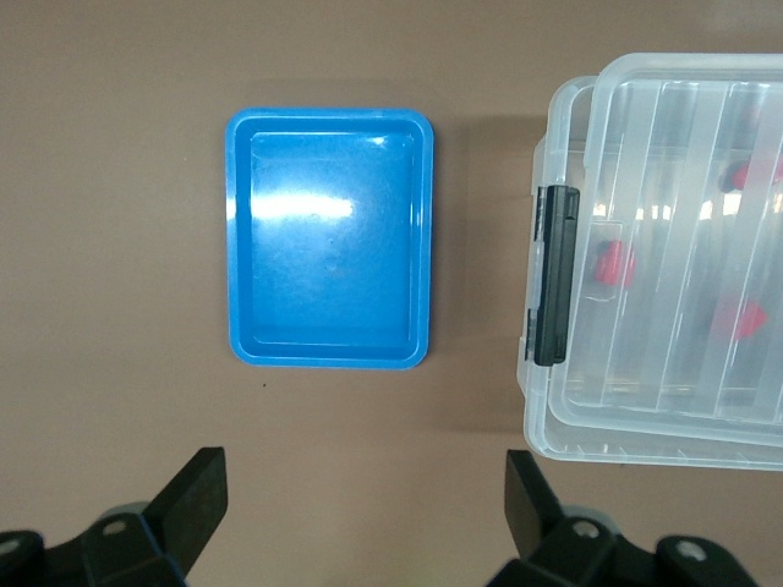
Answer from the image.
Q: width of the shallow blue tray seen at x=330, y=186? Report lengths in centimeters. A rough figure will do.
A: Somewhere near 26 centimeters.
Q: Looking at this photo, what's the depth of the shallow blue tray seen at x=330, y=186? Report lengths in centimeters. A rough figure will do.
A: Maybe 63 centimeters.
